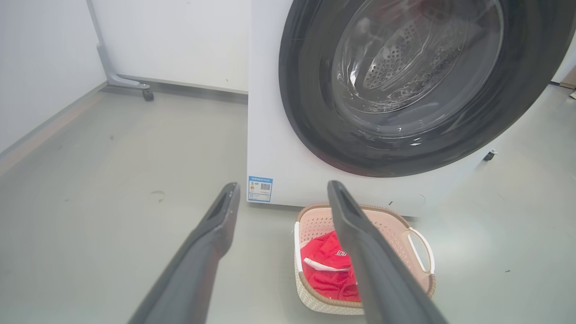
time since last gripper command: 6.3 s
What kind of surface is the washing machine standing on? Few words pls Smooth grey floor
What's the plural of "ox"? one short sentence The plural of "ox" is "oxen".
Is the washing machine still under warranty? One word Unknown
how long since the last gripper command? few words 6.3 s
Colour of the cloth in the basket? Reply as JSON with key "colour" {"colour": "red"}
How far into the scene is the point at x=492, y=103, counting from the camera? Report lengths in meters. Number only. 0.406
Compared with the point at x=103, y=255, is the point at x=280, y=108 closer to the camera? yes
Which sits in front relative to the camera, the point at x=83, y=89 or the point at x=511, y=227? point at x=511, y=227
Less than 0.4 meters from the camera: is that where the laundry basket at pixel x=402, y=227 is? no
